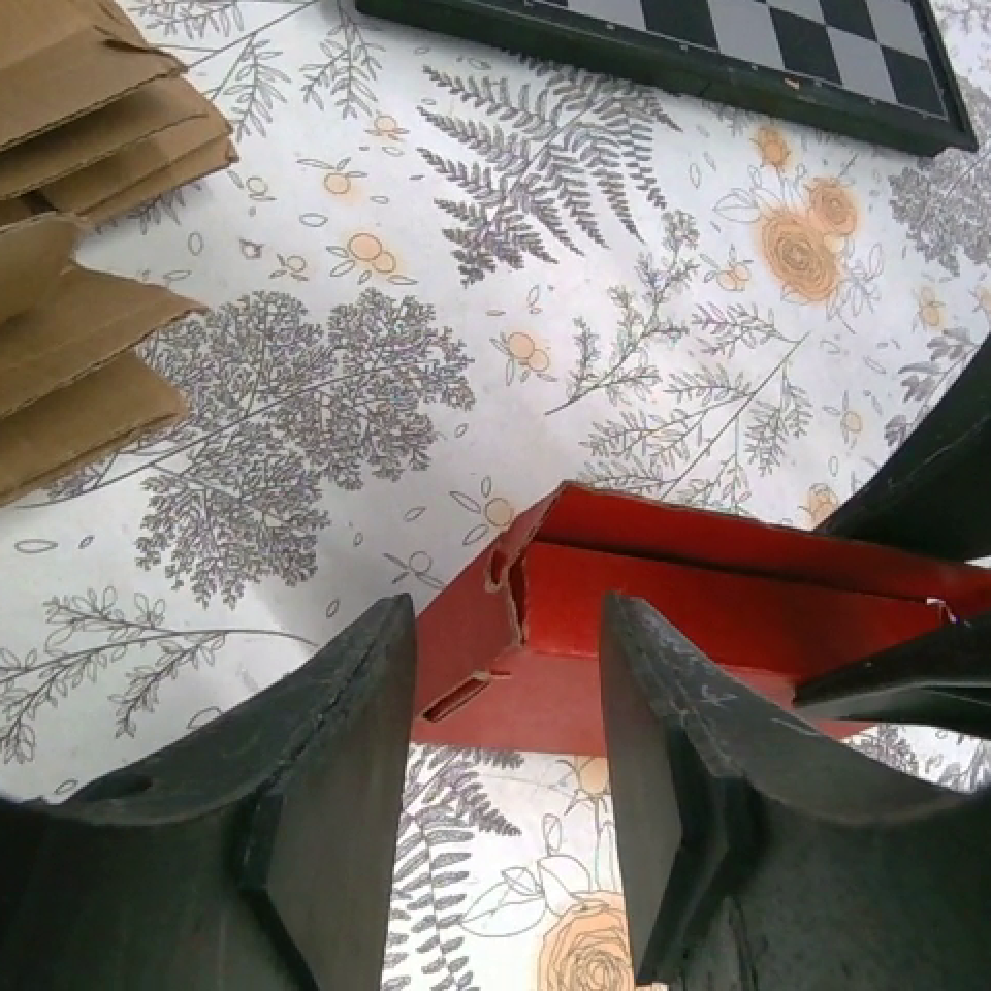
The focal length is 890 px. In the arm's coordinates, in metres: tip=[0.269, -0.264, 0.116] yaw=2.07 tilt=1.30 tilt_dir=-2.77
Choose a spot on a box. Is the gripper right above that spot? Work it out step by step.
Box: pixel (789, 599)
Going straight down, the gripper lands at: (346, 711)
Gap right in the image ≈ 0.079 m
Gap up in the image ≈ 0.018 m
Image right, in the arm's axes = (cos(yaw), sin(yaw)) = (cos(2.07), sin(2.07)) = (-0.479, 0.878)
Image up, in the arm's axes = (-sin(yaw), cos(yaw)) = (-0.878, -0.479)
Move = gap right * image right + gap up * image up = 0.079 * (-0.479, 0.878) + 0.018 * (-0.878, -0.479) = (-0.054, 0.061) m
New position = tip + move = (0.269, -0.264) + (-0.054, 0.061) = (0.215, -0.203) m
Distance to move = sqrt((-0.054)^2 + 0.061^2) = 0.081 m
Lined up (within 0.02 m)? 0.081 >= 0.02, so no
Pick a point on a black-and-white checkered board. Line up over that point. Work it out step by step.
Black-and-white checkered board: pixel (830, 62)
Going straight down, the gripper lands at: (346, 711)
Gap right in the image ≈ 0.191 m
Gap up in the image ≈ 0.300 m
Image right, in the arm's axes = (cos(yaw), sin(yaw)) = (cos(2.07), sin(2.07)) = (-0.479, 0.878)
Image up, in the arm's axes = (-sin(yaw), cos(yaw)) = (-0.878, -0.479)
Move = gap right * image right + gap up * image up = 0.191 * (-0.479, 0.878) + 0.300 * (-0.878, -0.479) = (-0.355, 0.024) m
New position = tip + move = (0.269, -0.264) + (-0.355, 0.024) = (-0.086, -0.240) m
Distance to move = sqrt((-0.355)^2 + 0.024^2) = 0.356 m
Already lined up (within 0.02 m)? 0.356 >= 0.02, so no
